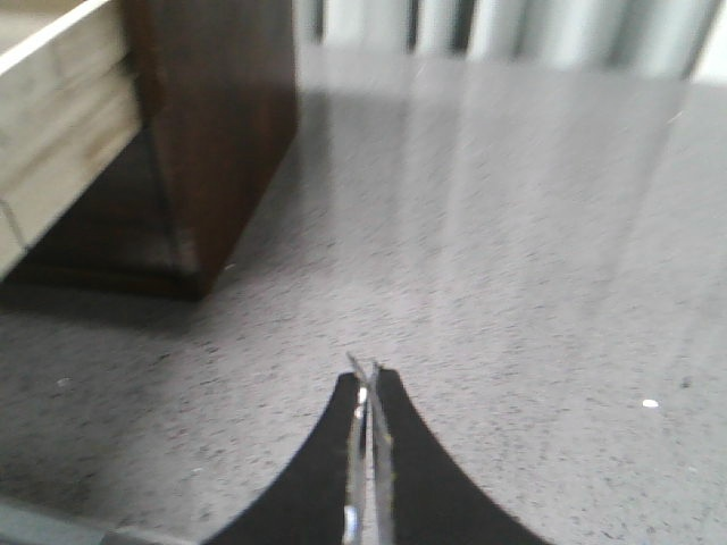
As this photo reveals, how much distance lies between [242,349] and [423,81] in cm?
43.7

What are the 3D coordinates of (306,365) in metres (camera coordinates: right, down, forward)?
(-0.034, 0.058, 0.308)

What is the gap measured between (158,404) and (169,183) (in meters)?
0.113

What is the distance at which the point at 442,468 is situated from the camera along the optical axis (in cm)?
7.8

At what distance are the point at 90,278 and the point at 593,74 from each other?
0.600 metres

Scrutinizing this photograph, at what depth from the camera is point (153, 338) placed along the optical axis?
1.049ft

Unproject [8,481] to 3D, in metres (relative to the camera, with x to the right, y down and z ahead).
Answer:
(-0.161, 0.099, 0.251)

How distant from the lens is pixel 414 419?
92 millimetres

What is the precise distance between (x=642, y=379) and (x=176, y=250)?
26.9cm

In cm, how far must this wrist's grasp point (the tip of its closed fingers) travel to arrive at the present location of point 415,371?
19.3

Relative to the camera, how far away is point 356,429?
8.9 centimetres

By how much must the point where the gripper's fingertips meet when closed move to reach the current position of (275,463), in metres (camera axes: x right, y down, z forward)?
(-0.044, 0.063, 0.145)

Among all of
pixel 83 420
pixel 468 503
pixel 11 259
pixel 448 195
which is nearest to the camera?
pixel 468 503

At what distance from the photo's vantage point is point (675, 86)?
25.44 inches

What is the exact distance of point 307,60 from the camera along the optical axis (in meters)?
0.681

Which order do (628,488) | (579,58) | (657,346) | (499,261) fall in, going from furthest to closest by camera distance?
(579,58)
(499,261)
(657,346)
(628,488)

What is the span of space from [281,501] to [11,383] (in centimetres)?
28.6

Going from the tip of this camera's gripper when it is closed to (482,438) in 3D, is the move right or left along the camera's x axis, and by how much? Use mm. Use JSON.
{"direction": "right", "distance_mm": 55}

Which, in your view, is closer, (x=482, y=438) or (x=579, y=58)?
(x=482, y=438)

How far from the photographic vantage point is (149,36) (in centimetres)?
24.6

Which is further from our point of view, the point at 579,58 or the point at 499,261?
the point at 579,58

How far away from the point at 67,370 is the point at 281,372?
114 mm

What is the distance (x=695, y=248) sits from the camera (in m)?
0.404

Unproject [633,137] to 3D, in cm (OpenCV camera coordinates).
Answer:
(25.7, -11.9, 54.3)

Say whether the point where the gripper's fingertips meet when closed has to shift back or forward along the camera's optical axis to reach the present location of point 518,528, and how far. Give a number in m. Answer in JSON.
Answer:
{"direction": "back", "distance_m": 0.053}

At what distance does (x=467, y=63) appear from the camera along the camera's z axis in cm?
69.2

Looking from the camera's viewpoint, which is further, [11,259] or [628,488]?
[628,488]
